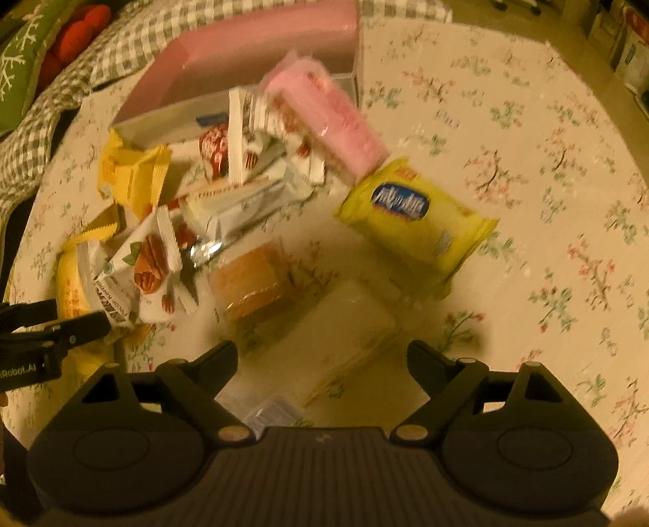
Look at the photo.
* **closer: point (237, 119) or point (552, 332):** point (552, 332)
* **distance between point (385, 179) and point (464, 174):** 6.9 cm
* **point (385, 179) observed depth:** 17.5 cm
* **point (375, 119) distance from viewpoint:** 22.1 cm
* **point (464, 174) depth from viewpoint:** 19.4 cm
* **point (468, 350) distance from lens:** 15.6 cm
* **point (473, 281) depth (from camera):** 16.8 cm
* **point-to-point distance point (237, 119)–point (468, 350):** 22.0 cm
